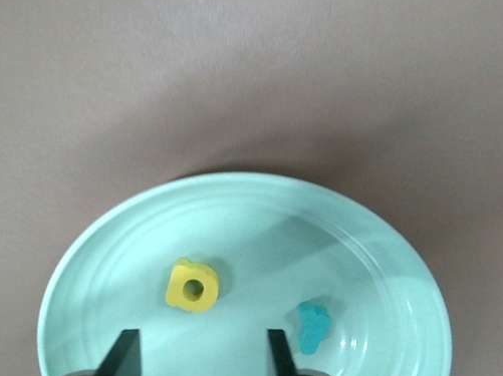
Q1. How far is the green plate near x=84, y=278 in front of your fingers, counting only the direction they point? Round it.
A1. about 2 centimeters

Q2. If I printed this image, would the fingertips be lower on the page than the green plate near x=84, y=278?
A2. yes

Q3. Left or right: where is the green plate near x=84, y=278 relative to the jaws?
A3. left

